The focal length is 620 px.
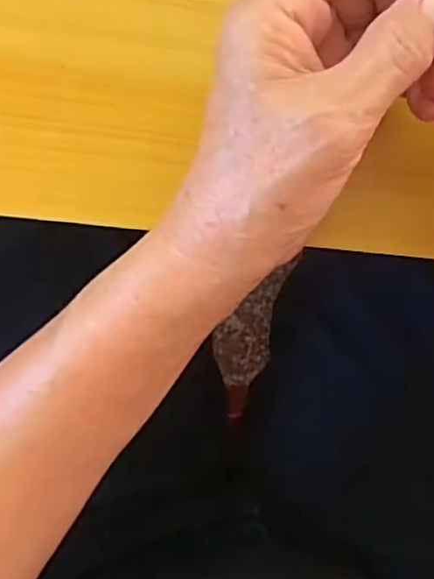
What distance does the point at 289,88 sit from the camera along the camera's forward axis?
7.35 inches

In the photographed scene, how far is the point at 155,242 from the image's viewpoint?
22.4 centimetres

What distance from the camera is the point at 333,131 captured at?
0.182 meters

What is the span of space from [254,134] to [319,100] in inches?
0.95

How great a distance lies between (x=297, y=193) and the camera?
0.194 m

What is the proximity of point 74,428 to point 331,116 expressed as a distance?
0.144 m

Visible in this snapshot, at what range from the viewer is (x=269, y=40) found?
0.621 ft

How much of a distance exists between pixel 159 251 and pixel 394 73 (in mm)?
99

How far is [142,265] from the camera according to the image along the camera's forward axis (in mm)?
221

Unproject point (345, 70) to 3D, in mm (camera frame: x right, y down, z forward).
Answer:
(40, -68, 182)

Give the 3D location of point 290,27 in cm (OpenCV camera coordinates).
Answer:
(2.4, -8.5, 19.1)

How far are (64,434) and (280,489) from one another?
210mm

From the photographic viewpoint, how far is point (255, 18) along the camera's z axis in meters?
0.189

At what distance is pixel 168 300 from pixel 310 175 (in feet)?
0.216

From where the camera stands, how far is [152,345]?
228 mm

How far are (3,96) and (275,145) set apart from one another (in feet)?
0.412

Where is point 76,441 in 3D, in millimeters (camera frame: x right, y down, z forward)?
(-50, 54, 243)

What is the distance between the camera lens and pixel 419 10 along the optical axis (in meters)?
0.185
